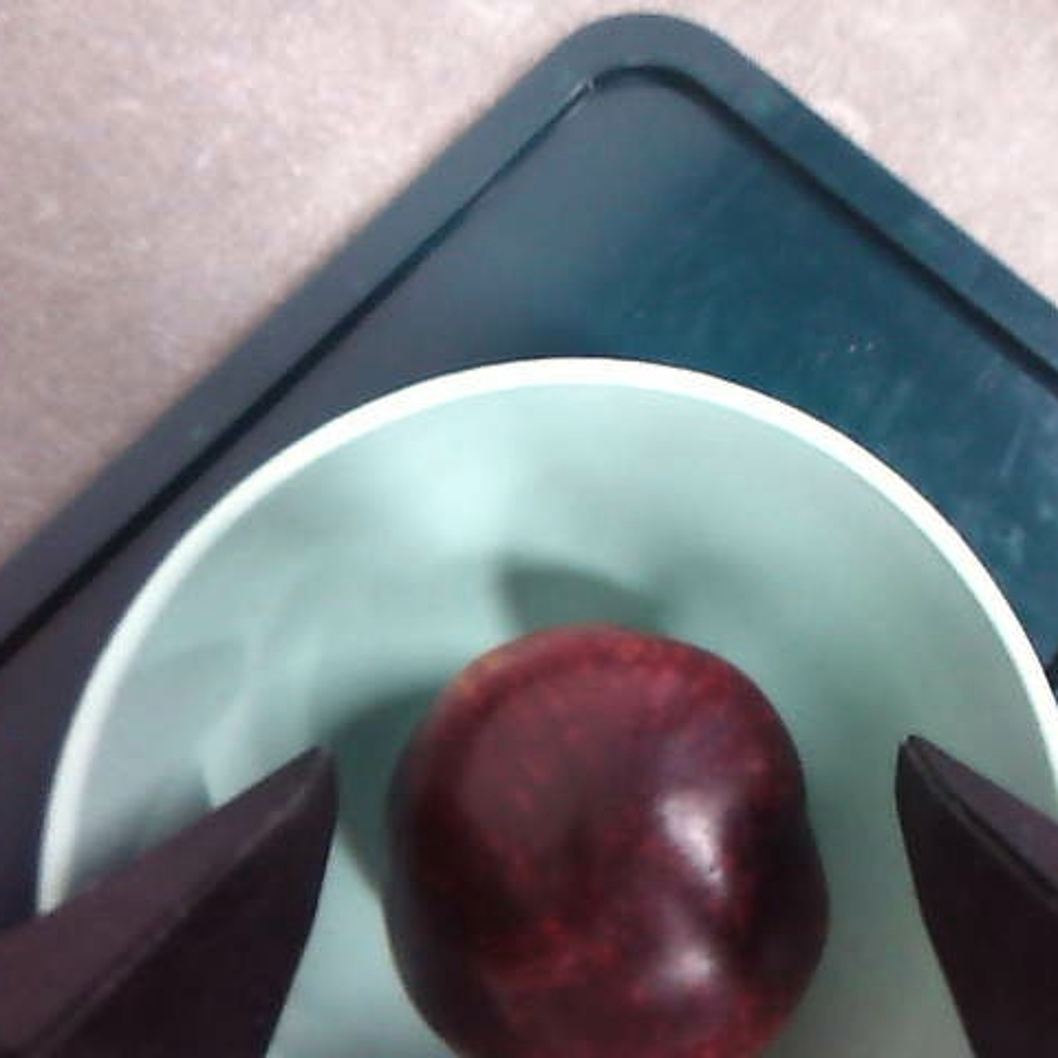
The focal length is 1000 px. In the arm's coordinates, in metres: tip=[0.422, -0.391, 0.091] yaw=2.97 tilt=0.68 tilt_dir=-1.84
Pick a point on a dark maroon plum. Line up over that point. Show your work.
Dark maroon plum: at (605, 838)
Going straight down, the gripper lands at: (628, 770)
Gap right in the image ≈ -0.004 m
Gap up in the image ≈ -0.008 m
Image right, in the arm's axes = (cos(yaw), sin(yaw)) = (cos(2.97), sin(2.97)) = (-0.985, 0.171)
Image up, in the arm's axes = (-sin(yaw), cos(yaw)) = (-0.171, -0.985)
Move = gap right * image right + gap up * image up = -0.004 * (-0.985, 0.171) + (-0.008) * (-0.171, -0.985) = (0.005, 0.007) m
Goal = tip + move = (0.422, -0.391) + (0.005, 0.007) = (0.427, -0.384) m
Length of the move = sqrt(0.005^2 + 0.007^2) = 0.009 m
Already lined up (within 0.02 m)? 0.009 < 0.02, so yes
